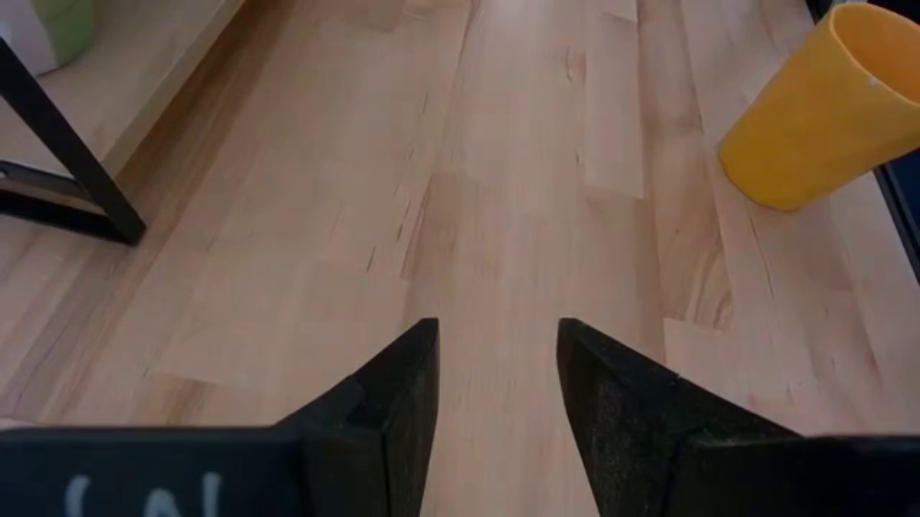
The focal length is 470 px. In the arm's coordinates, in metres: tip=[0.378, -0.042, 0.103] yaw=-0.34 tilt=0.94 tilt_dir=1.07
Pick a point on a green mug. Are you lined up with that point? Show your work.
Green mug: pixel (46, 26)
Where the gripper would land if lowered straight down: (431, 443)
Offset right in the picture ≈ -0.166 m
Offset up in the picture ≈ 0.126 m
Picture right, in the arm's axes = (cos(yaw), sin(yaw)) = (cos(-0.34), sin(-0.34)) = (0.943, -0.333)
Picture up, in the arm's axes = (-sin(yaw), cos(yaw)) = (0.333, 0.943)
Move = offset right · picture right + offset up · picture up = -0.166 · (0.943, -0.333) + 0.126 · (0.333, 0.943) = (-0.115, 0.174) m
Target = tip + move = (0.378, -0.042) + (-0.115, 0.174) = (0.263, 0.132) m
Distance to move = √((-0.115)² + 0.174²) = 0.209 m
Lined up (within 0.02 m)? 0.209 ≥ 0.02, so no
